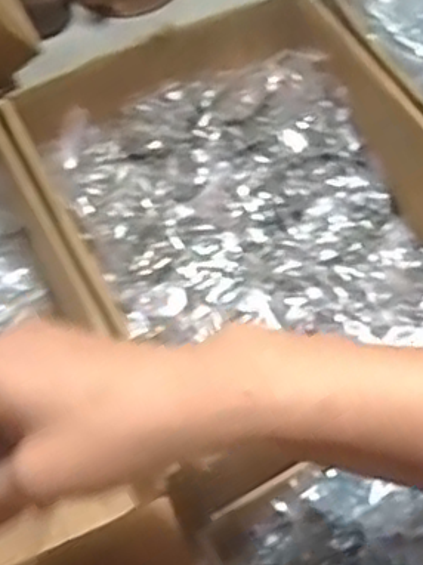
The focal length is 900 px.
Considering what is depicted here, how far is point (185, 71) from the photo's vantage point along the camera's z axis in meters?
0.680

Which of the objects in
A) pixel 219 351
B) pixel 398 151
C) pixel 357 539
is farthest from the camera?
pixel 398 151

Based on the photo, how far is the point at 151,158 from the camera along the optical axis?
2.226 ft

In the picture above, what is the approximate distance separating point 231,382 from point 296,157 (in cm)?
38.3

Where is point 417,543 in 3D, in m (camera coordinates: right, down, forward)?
(0.101, 0.128, 0.435)

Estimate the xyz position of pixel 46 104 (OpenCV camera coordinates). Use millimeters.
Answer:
(-119, -128, 660)

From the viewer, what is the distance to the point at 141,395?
1.070 ft

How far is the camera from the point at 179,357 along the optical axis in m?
0.327

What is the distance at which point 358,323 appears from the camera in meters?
0.630

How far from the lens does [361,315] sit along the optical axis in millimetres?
631

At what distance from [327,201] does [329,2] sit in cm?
14.3

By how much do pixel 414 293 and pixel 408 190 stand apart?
0.074m

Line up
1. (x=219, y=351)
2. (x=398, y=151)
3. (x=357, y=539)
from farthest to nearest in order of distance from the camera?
(x=398, y=151)
(x=357, y=539)
(x=219, y=351)

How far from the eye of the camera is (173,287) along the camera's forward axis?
65.1 cm

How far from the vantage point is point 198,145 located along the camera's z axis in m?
0.685

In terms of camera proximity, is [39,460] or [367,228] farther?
[367,228]

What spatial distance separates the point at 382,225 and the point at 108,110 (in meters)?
0.221

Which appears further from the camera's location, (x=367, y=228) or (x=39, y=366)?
(x=367, y=228)

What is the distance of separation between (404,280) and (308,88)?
16.4cm

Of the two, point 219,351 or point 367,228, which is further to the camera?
point 367,228

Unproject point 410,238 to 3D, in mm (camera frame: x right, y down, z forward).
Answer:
(147, -32, 668)

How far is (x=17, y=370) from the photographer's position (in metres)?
0.338

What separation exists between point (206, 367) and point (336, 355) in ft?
0.157
